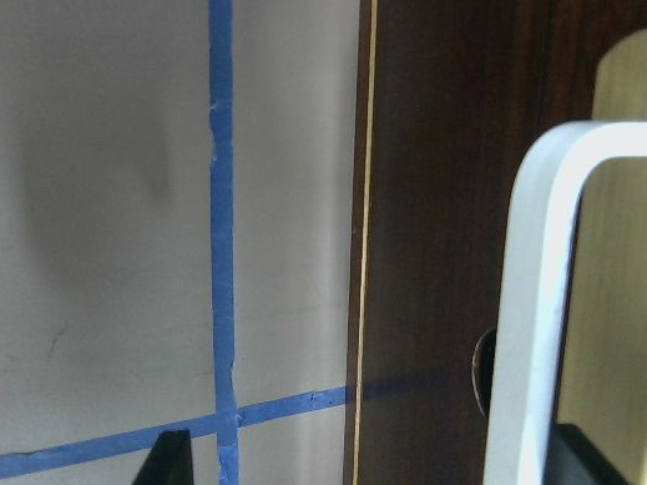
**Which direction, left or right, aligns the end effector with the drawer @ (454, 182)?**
right

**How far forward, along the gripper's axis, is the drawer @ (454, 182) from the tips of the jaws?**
approximately 2.2in

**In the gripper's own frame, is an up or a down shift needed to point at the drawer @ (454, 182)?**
up

